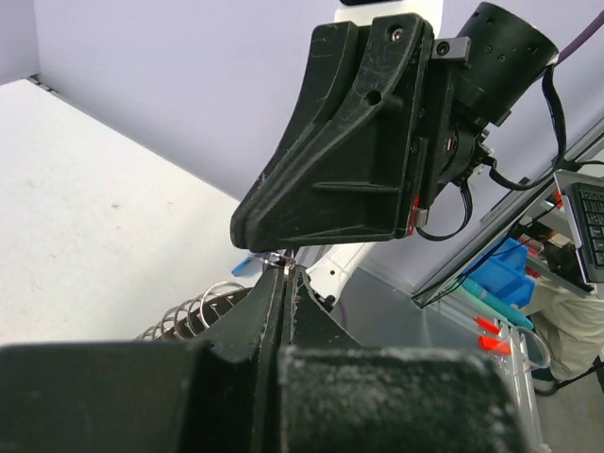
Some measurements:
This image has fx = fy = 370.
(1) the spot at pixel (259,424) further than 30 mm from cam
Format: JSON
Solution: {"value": true}
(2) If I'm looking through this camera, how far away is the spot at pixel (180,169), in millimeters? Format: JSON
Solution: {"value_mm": 823}
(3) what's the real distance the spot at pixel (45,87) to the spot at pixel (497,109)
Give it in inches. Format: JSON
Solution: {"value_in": 38.7}
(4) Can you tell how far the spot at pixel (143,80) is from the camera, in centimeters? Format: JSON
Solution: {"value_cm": 78.1}
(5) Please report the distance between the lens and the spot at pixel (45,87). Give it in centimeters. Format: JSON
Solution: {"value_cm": 85.1}
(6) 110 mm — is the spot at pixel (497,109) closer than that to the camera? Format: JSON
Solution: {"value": false}
